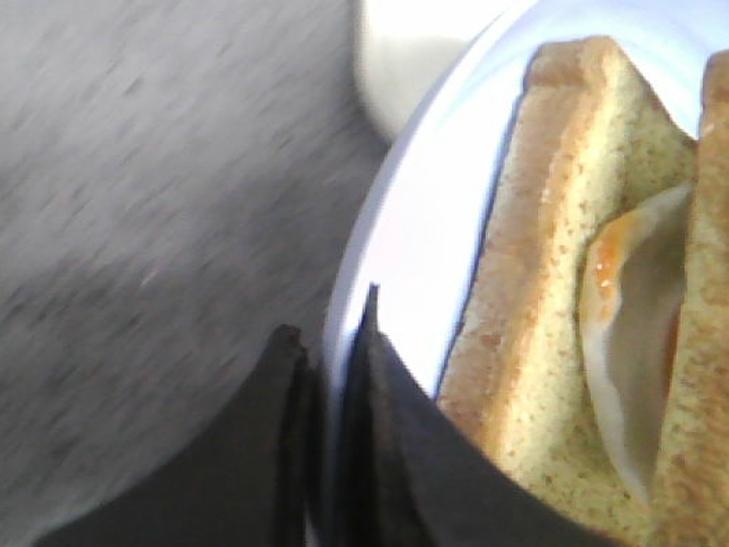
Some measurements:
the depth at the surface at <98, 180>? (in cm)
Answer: 19.6
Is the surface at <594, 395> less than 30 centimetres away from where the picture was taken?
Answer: Yep
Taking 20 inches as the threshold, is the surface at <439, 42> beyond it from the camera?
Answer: Nope
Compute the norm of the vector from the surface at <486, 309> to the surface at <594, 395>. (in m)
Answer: 0.034
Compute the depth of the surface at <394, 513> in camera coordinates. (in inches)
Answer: 2.8
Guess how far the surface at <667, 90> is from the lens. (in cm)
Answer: 21.4
